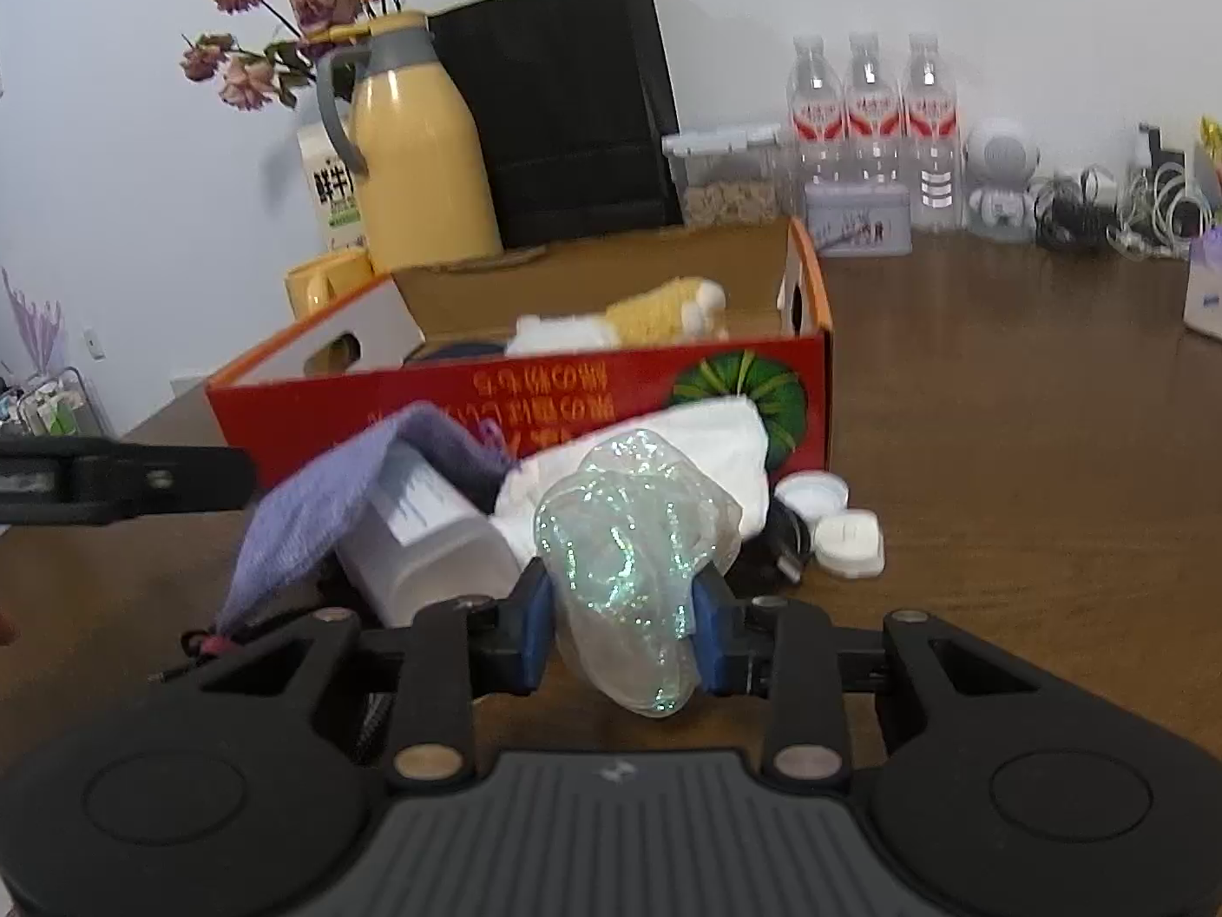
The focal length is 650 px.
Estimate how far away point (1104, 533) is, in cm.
20.1
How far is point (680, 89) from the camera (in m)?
0.678
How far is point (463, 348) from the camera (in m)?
0.419
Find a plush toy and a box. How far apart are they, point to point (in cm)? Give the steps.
Plush toy: pixel (685, 308), depth ~ 32.5 cm
Box: pixel (274, 399), depth ~ 29.9 cm
Difference in the image plane ~ 21.6 cm
Depth difference = 32.5 - 29.9 = 2.6 cm
Distance = sqrt(difference in the image plane**2 + depth difference**2) = sqrt(21.6**2 + 2.6**2) = 21.8 cm
